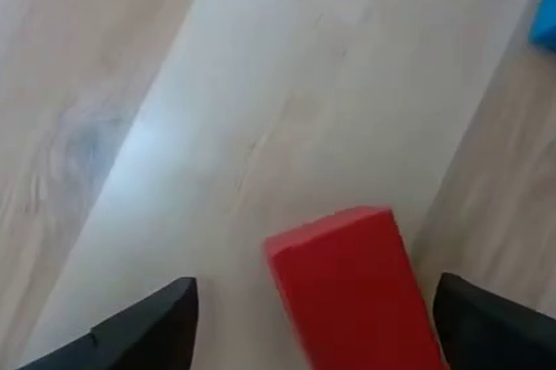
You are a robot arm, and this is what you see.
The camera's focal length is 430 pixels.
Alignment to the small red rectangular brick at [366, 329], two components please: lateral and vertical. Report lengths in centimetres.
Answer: 1.1cm right, 0.1cm down
